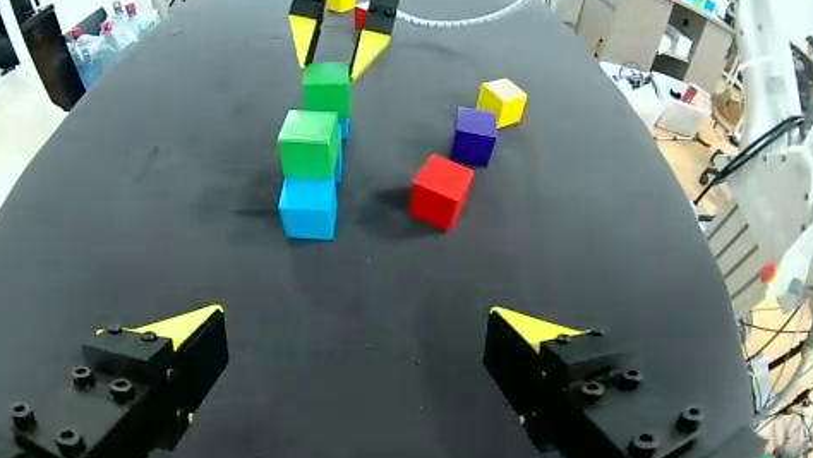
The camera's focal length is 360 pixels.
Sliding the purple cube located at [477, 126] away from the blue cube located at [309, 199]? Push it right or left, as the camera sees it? right
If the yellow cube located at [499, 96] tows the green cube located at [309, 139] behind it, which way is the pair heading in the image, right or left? right
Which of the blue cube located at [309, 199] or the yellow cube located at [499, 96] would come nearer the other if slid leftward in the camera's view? the yellow cube
